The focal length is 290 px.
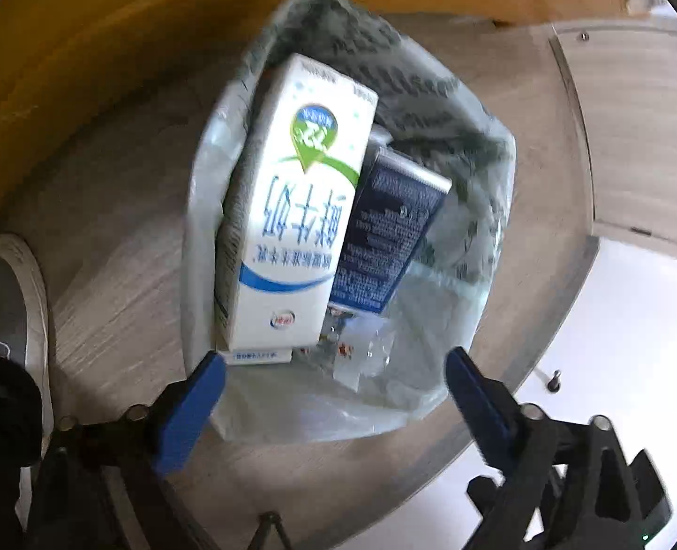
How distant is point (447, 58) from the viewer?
379mm

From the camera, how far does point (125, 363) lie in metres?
0.272

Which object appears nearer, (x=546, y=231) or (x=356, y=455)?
(x=356, y=455)

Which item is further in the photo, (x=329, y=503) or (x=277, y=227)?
(x=329, y=503)

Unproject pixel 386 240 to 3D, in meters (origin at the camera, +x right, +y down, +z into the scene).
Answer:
(0.037, -0.027, 0.223)

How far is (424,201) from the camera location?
0.681 feet

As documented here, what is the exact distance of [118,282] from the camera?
0.823 ft

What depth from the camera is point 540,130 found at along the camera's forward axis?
1.861ft

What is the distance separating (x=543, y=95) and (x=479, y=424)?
92.3cm

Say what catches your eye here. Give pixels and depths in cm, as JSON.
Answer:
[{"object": "milk carton", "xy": [291, 221], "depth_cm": 18.4}, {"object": "blue carton", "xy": [387, 230], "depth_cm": 21.9}]

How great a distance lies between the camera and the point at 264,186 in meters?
0.168

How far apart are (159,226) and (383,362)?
267 mm

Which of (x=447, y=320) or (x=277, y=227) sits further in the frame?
(x=447, y=320)

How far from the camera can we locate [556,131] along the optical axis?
0.622 m

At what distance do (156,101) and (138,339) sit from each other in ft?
0.881

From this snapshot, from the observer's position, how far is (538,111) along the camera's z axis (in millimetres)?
552

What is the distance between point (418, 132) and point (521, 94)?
0.537 metres

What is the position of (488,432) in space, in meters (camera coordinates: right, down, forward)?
(0.047, 0.049, 0.072)
